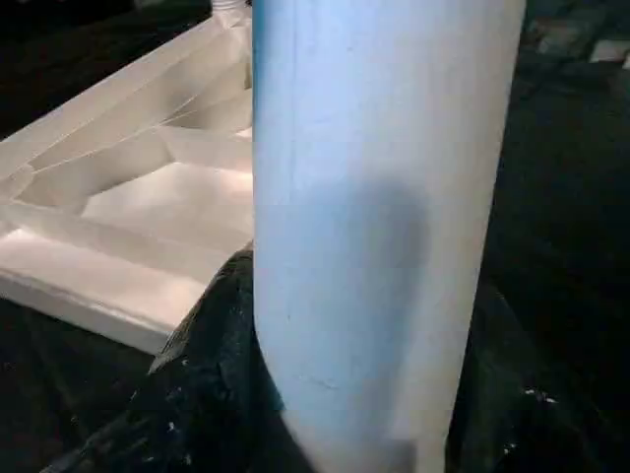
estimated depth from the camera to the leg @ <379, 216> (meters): 0.061
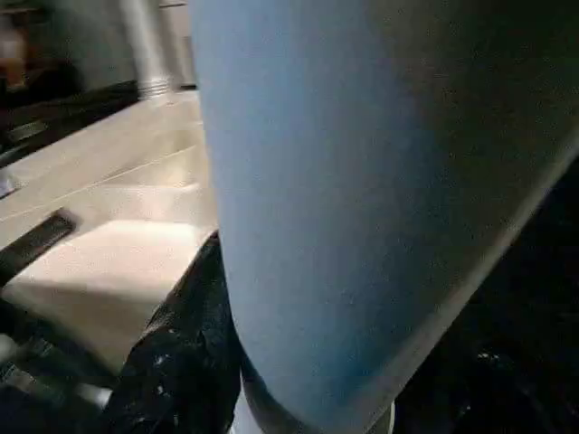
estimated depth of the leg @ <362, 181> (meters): 0.046
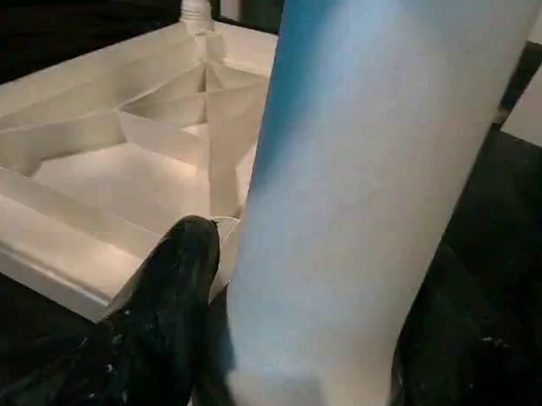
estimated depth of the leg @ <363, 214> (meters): 0.057
